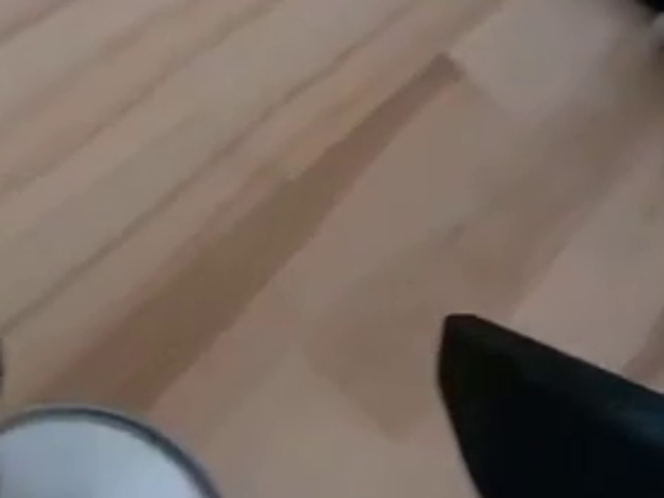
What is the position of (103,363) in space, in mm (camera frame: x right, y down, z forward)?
(-76, 38, 254)

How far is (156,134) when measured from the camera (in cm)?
29.7

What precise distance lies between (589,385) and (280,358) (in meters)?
0.195

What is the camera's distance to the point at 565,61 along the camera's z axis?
392 mm

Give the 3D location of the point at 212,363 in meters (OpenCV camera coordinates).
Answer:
(-0.041, 0.039, 0.268)

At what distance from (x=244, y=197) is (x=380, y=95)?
0.083 metres

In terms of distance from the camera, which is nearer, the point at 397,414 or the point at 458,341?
the point at 458,341

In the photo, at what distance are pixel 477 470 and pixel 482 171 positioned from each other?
25.3 cm

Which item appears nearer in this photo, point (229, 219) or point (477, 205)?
point (229, 219)

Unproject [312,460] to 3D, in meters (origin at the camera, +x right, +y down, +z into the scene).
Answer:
(-0.008, 0.070, 0.268)

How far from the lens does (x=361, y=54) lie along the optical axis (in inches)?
13.81

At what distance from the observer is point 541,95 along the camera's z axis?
37.6cm

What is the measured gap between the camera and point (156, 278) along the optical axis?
0.896 feet

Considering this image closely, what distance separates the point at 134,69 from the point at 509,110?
0.165 meters

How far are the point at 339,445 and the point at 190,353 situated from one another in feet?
0.191

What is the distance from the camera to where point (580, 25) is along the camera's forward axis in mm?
407

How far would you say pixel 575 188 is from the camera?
0.360 metres

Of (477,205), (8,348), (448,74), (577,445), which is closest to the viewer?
(577,445)

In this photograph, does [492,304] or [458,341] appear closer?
[458,341]

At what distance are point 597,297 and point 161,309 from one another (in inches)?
6.88

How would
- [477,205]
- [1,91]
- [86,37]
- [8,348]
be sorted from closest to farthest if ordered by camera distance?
[8,348] < [1,91] < [86,37] < [477,205]

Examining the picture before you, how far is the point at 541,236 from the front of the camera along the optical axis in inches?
13.46

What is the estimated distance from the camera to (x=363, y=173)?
324 mm
